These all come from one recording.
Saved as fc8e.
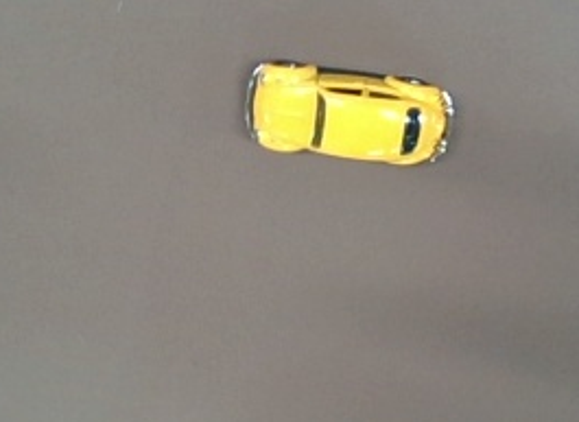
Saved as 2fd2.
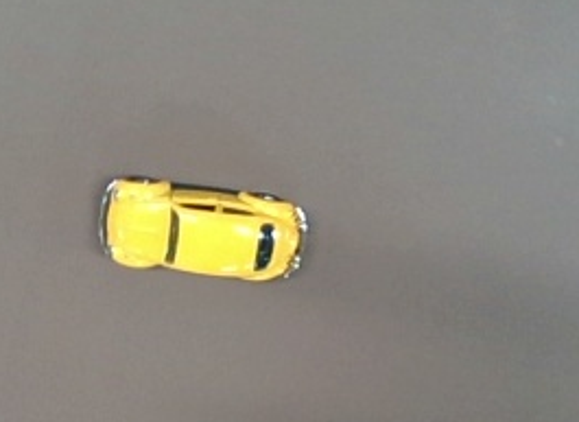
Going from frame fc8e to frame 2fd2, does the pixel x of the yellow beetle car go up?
no

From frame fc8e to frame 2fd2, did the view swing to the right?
yes

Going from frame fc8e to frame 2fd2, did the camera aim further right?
yes

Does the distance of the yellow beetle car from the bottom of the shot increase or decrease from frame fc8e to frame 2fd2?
decrease

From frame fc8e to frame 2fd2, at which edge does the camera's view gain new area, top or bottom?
top

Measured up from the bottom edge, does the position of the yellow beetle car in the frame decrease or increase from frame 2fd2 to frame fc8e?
increase

